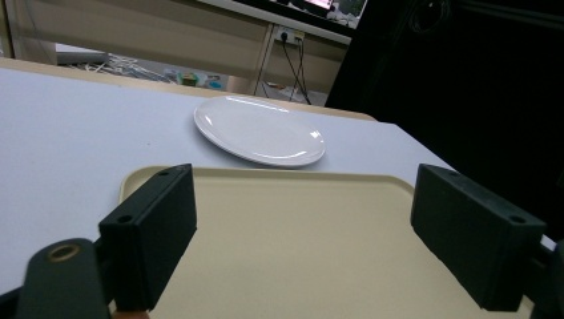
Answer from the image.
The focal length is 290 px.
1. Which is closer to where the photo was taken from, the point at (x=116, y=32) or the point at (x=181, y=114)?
The point at (x=181, y=114).
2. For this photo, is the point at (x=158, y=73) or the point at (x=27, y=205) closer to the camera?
The point at (x=27, y=205).
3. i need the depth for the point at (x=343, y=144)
50.7 cm.
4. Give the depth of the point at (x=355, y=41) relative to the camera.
127.4 cm.
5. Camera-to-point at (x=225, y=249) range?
23.7 cm.
